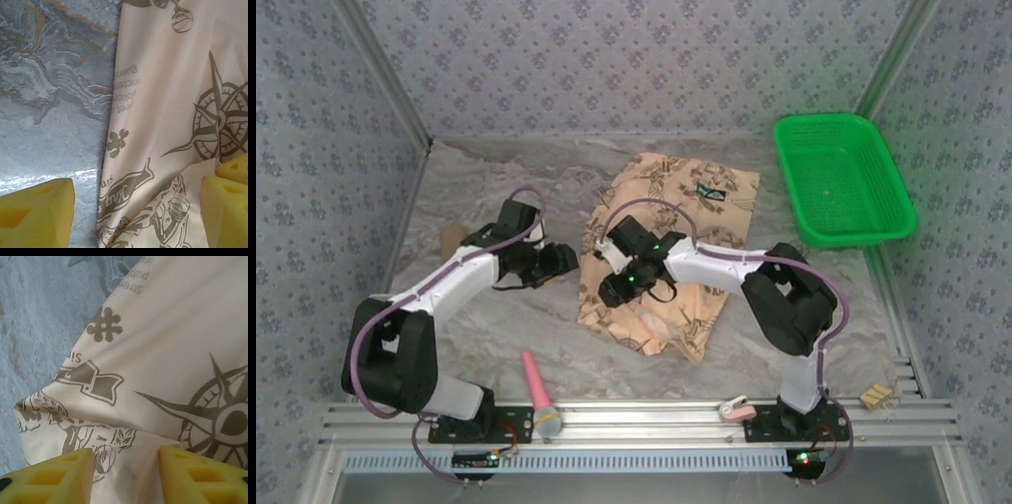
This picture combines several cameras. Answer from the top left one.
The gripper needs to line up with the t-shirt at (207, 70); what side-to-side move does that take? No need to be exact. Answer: Measured sideways from the fingers, the position of the t-shirt at (207, 70) is 6cm right.
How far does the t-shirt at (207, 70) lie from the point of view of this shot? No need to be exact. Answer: The t-shirt at (207, 70) has a depth from the camera of 20cm.
